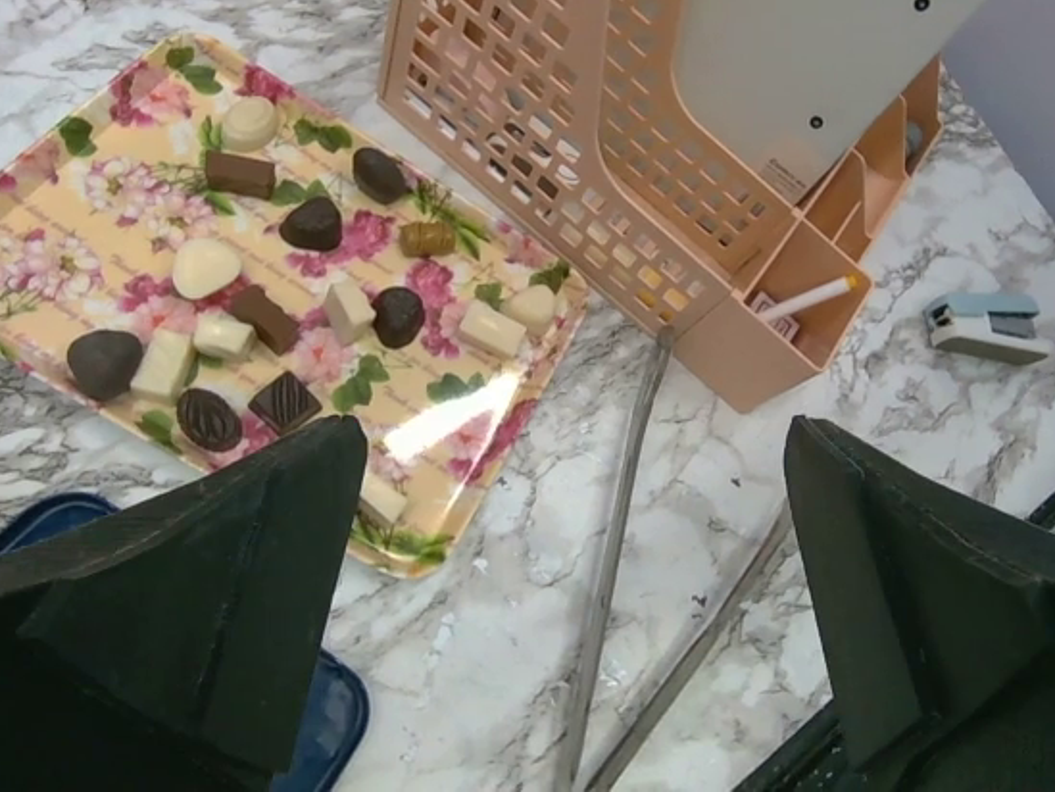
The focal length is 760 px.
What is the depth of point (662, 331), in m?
0.487
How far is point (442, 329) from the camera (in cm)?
44.5
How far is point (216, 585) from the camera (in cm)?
9.3
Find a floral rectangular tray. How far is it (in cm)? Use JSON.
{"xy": [93, 210], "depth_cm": 39.9}
